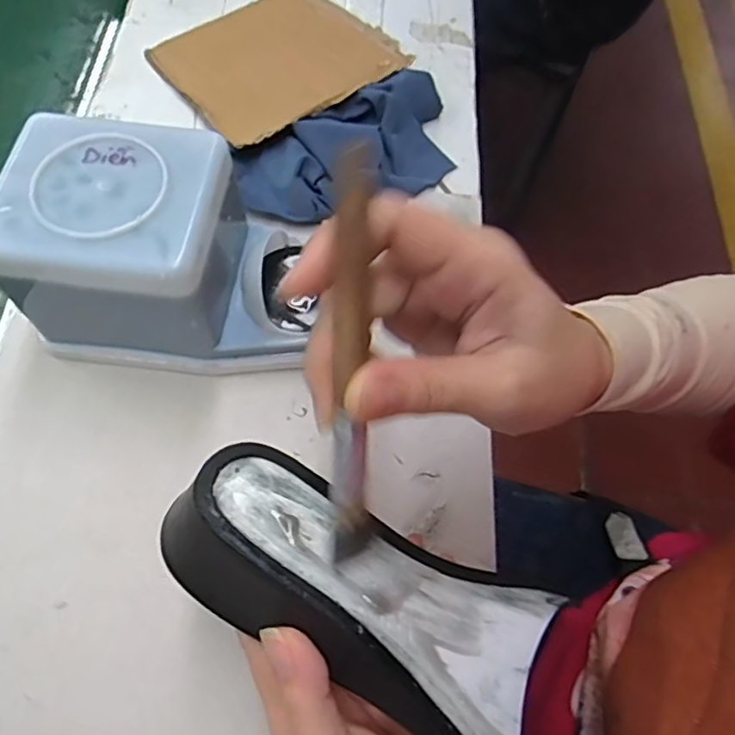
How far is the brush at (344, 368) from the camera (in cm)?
19.3
